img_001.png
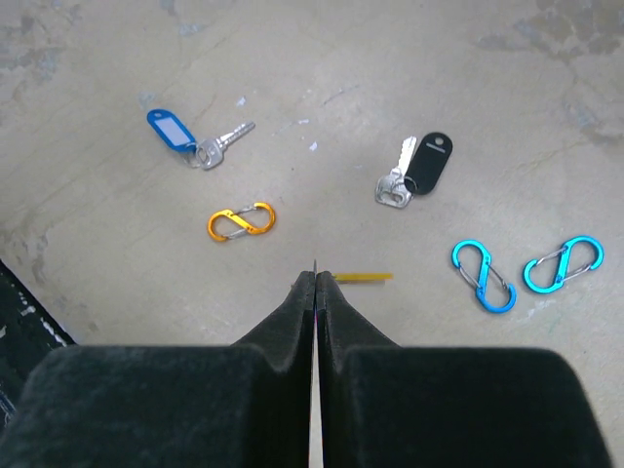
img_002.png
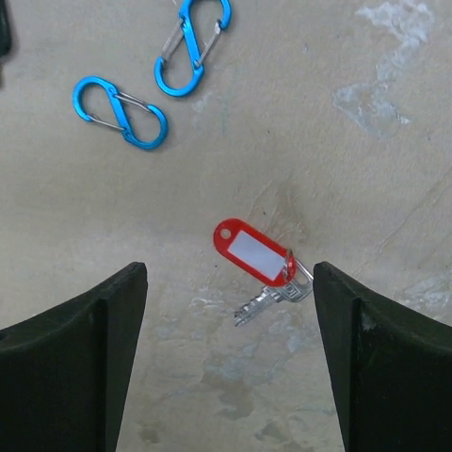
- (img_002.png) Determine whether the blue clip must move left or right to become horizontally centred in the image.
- Right.
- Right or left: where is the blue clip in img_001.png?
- Right.
